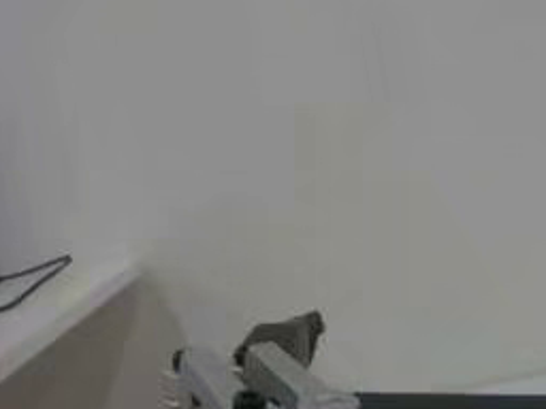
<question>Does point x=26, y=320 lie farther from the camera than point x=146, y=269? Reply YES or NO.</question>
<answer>NO</answer>
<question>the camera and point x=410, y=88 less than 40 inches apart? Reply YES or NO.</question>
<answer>YES</answer>
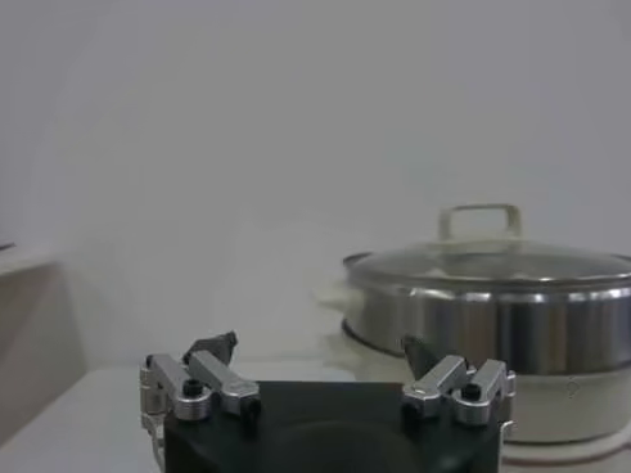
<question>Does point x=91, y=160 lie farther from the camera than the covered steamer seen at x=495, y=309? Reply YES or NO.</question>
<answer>YES</answer>
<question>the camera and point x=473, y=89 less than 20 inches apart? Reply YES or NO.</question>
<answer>NO</answer>
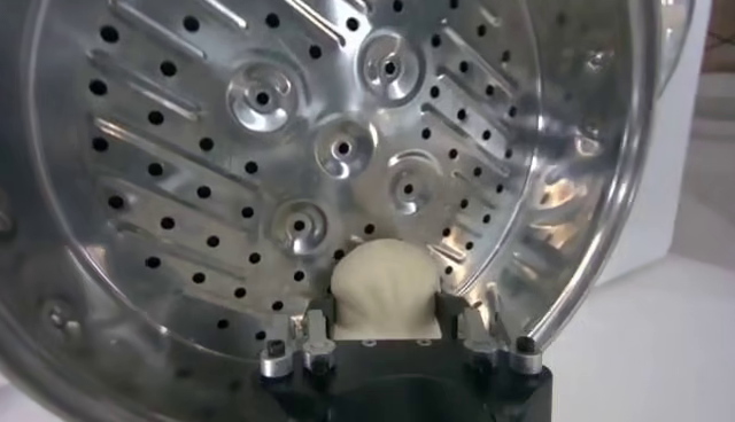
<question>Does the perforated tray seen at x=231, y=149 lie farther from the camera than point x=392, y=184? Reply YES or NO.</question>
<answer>NO</answer>
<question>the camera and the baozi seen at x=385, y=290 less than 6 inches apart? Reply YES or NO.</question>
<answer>NO</answer>
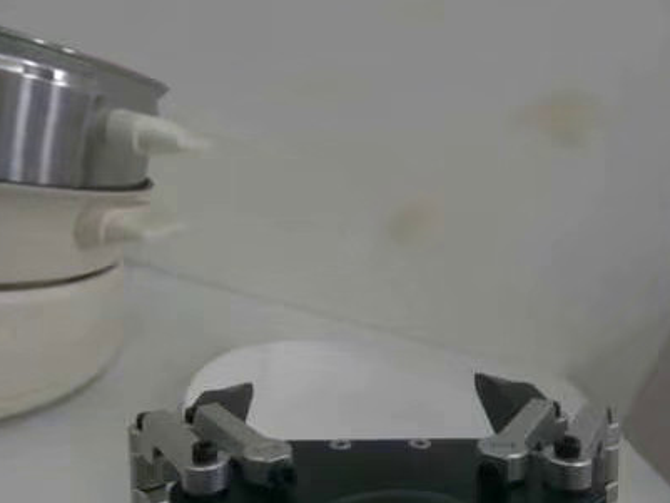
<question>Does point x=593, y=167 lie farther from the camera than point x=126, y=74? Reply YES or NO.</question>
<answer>YES</answer>
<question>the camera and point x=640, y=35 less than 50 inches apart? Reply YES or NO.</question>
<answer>YES</answer>
